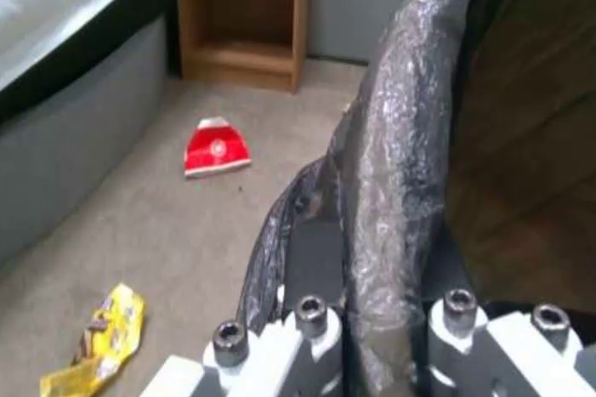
> how far the yellow wrapper at (93,369) from the red packet at (216,148)
Round it. Reply in plain English.
Somewhere around 53 cm.
> Need the red packet at (216,148)'s length. Round it. Reply in plain English.
About 15 cm.
> Of the yellow wrapper at (93,369) and the red packet at (216,148), which one is farther from the camera? Reply in plain English.
Looks like the red packet.
